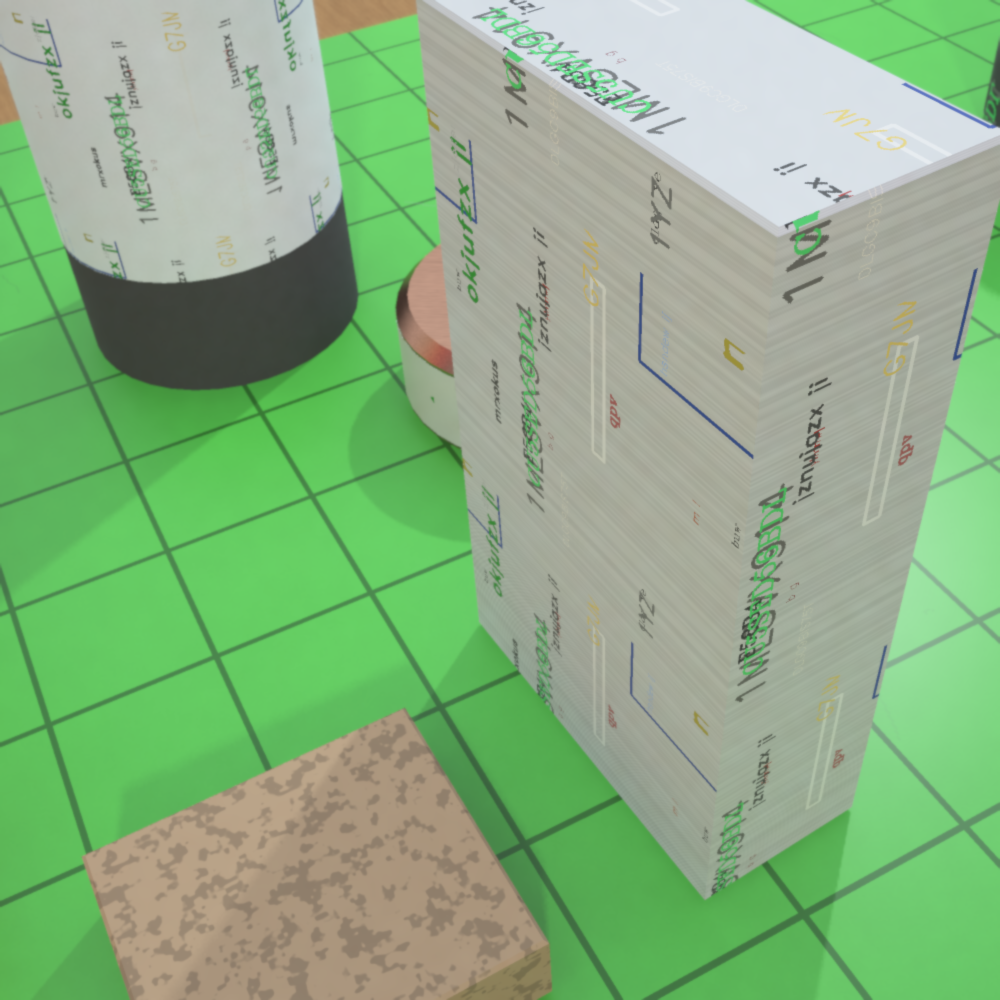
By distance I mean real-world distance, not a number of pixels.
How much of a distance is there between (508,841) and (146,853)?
0.249 ft

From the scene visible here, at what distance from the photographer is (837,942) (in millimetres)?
257

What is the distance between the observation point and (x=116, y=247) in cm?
36.5

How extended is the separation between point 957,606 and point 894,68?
0.29 metres

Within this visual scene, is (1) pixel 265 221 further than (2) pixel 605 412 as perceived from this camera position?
Yes

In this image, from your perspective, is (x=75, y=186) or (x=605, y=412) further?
(x=75, y=186)

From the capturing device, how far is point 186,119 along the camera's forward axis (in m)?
0.34

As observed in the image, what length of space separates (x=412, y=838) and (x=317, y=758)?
0.03m

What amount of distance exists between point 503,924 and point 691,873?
46mm

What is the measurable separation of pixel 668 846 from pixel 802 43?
6.39 inches

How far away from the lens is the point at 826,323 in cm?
17.0

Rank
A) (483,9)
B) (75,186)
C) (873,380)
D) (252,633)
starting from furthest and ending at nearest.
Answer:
1. (75,186)
2. (252,633)
3. (483,9)
4. (873,380)

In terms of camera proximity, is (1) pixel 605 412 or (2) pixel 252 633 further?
(2) pixel 252 633

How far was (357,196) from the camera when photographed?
0.48 metres

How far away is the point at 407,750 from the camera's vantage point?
27.1 centimetres

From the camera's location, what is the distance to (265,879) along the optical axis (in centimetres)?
25.1

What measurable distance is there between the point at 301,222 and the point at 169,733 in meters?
0.16

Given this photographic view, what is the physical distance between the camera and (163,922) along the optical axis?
0.805ft

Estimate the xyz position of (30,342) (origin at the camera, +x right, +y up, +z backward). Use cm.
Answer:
(-15.4, 5.2, -42.1)

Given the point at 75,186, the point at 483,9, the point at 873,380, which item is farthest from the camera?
the point at 75,186

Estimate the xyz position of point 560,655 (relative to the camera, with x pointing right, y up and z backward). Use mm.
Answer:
(13, -34, -280)

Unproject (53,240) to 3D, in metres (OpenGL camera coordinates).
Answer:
(-0.163, 0.094, -0.466)

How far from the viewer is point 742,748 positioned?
232 mm
